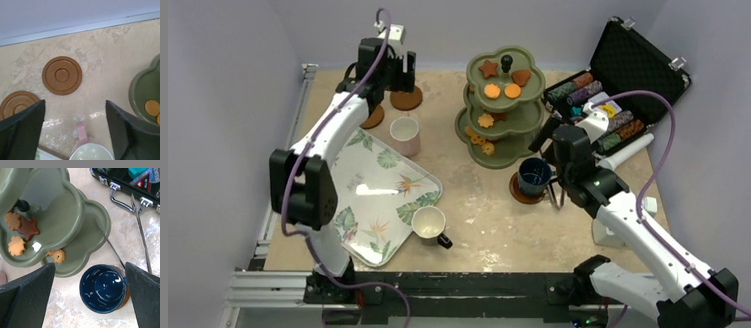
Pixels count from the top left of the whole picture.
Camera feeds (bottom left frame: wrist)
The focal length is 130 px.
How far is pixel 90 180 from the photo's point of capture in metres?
0.420

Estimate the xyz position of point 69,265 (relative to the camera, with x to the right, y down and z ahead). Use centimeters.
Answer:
(-2.9, 4.9, 37.7)

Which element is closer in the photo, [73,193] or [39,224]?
[73,193]

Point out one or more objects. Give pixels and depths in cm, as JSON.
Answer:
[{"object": "glossy navy cup", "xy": [102, 288], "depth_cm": 31.3}]

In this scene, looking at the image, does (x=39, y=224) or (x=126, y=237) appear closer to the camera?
(x=39, y=224)

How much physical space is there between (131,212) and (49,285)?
0.300 m

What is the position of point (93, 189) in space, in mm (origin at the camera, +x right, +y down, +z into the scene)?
(42, -181, 407)

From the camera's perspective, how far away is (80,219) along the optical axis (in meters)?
0.234

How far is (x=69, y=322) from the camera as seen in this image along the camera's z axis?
1.136 feet

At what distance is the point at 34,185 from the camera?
288 millimetres

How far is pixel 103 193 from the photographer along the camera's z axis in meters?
0.390

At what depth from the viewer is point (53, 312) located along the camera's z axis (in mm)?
370

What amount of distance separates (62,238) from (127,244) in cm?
17.8

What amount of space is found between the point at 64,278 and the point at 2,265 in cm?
26.0

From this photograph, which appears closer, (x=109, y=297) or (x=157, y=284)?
(x=157, y=284)

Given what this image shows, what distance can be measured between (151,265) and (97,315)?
0.181 meters

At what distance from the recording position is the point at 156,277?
0.095 meters

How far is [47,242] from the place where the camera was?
260 mm
